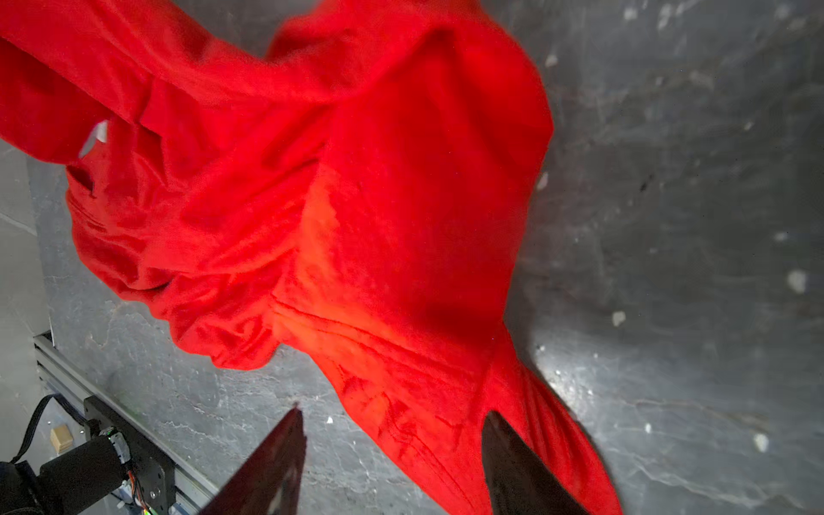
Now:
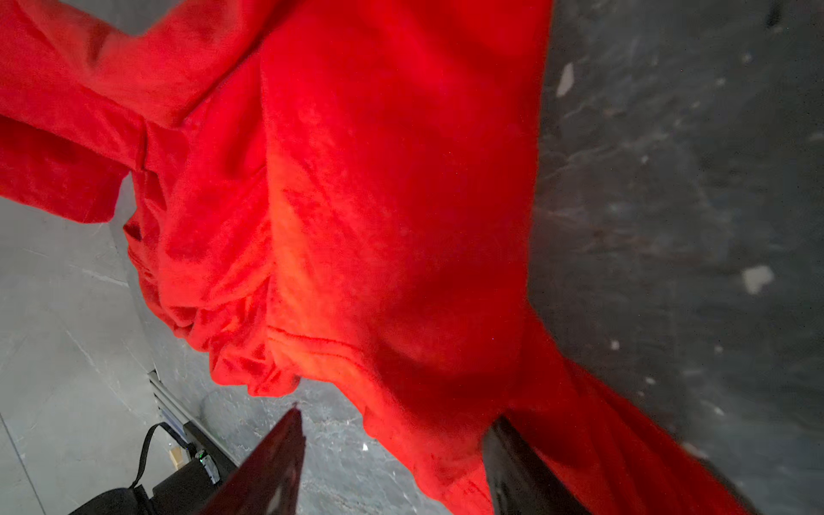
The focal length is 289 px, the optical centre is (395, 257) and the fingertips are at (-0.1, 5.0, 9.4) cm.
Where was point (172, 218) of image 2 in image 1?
[197, 189]
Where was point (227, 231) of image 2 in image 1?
[248, 212]
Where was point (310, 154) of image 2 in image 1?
[365, 178]
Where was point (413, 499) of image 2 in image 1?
[367, 464]
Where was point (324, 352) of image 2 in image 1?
[329, 331]
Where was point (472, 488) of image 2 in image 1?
[425, 450]
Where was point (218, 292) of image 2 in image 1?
[218, 263]
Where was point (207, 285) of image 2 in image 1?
[209, 254]
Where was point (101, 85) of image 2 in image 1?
[189, 73]
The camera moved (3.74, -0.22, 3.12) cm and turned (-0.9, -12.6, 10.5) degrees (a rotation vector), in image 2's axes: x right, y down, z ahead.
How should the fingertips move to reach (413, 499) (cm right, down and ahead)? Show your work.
Same point in image 1: (367, 464)
Lens distortion: small
With the camera's turn undone = (367, 464) rotated by (0.9, 12.6, -10.5) degrees = (469, 457)
Disparity in x = 469 − 413 = 56 px
Pixels from centre = 469 − 395 = 74 px
Depth = (focal length × move right − pixels from centre × move ahead) / disparity = (289 × 3.74 − 74 × 3.12) / 56 = (1080.86 − 230.88) / 56 = 849.98 / 56 = 15.2 cm
Right of the camera ≈ 1.0 cm
Down from the camera ≈ 11.9 cm
From the fingertips = (right, down, depth) − fingertips = (1.0, 11.9, 15.2) − (-0.1, 5.0, 9.4) = (1.1, 6.9, 5.8) cm
Between the fingers? no
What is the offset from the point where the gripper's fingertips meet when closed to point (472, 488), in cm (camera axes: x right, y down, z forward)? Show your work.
Same point in image 1: (425, 450)
Lens distortion: small
With the camera's turn undone = (425, 450) rotated by (0.9, 12.6, -10.5) degrees = (528, 440)
Disparity in x = 528 − 472 = 56 px
Pixels from centre = 528 − 395 = 133 px
Depth = (focal length × move right − pixels from centre × move ahead) / disparity = (289 × 3.74 − 133 × 3.12) / 56 = (1080.86 − 414.96) / 56 = 665.9 / 56 = 11.9 cm
Right of the camera ≈ 3.2 cm
Down from the camera ≈ 8.9 cm
From the fingertips = (right, down, depth) − fingertips = (3.2, 8.9, 11.9) − (-0.1, 5.0, 9.4) = (3.3, 3.9, 2.5) cm
Between the fingers? no
